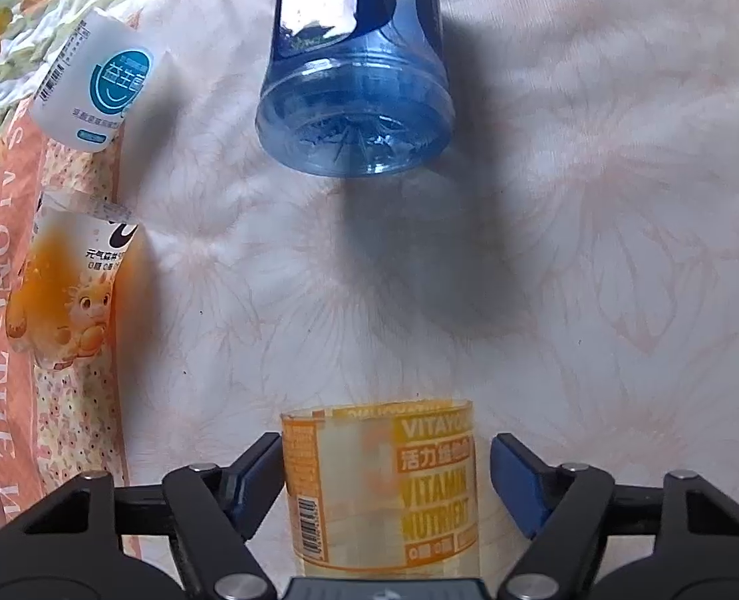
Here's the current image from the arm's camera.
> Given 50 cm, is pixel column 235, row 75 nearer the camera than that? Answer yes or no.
yes
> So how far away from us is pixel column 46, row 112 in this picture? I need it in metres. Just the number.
0.216
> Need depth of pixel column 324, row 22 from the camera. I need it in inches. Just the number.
5.2
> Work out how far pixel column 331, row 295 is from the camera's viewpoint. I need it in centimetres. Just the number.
19.0
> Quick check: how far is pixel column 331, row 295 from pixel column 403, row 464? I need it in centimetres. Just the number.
8.7
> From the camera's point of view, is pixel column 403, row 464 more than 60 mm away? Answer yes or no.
yes
